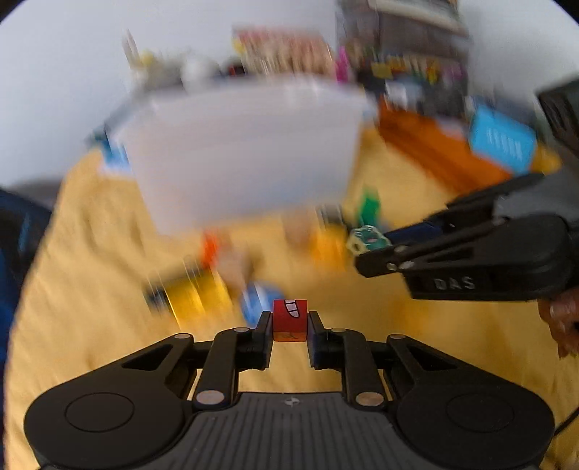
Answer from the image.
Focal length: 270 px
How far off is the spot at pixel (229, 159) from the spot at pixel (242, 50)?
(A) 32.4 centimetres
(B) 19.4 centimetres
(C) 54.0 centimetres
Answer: (C)
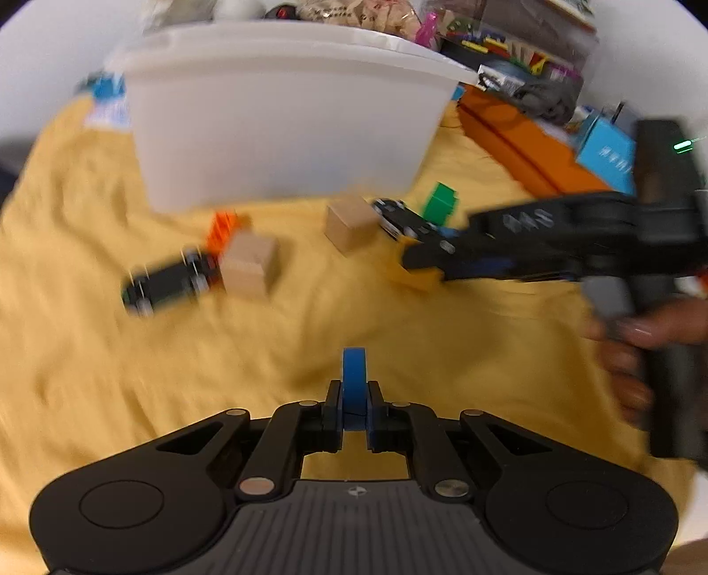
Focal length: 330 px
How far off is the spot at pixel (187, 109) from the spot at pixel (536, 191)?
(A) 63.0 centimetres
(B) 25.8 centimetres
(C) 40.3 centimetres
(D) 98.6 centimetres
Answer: (C)
